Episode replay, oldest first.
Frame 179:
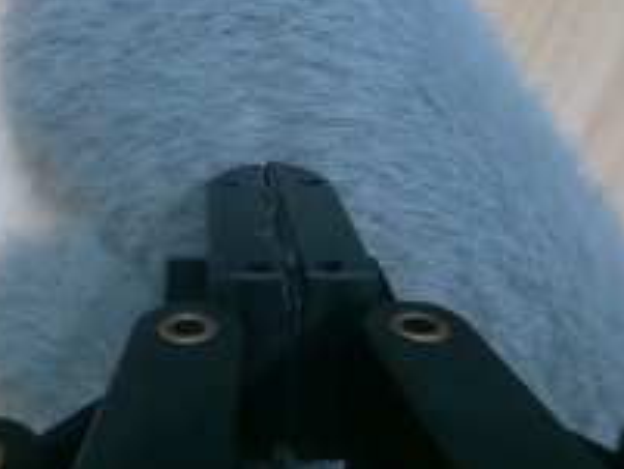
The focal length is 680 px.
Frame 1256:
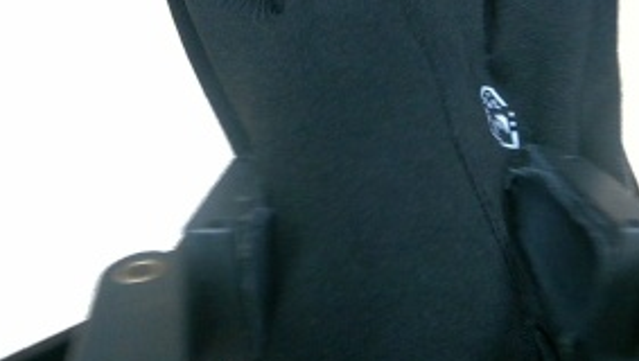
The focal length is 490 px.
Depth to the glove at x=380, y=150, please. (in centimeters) 9.4 cm
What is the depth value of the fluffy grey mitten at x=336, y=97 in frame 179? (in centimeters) 13.1 cm
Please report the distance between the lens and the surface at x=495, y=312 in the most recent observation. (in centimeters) 9.0 cm
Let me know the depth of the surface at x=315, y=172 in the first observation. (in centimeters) 12.6 cm
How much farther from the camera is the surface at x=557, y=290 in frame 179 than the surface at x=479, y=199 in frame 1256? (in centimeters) 3.3 cm
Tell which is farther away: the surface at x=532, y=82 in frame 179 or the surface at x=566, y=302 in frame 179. the surface at x=532, y=82 in frame 179
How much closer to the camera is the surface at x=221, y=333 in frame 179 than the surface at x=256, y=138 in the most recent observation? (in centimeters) 2.5 cm
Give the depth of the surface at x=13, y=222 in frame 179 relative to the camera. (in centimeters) 11.2 cm
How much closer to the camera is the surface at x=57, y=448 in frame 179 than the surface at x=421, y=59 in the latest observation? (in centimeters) 3.3 cm
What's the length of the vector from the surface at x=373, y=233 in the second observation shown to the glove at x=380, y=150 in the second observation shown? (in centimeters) 1.6 cm
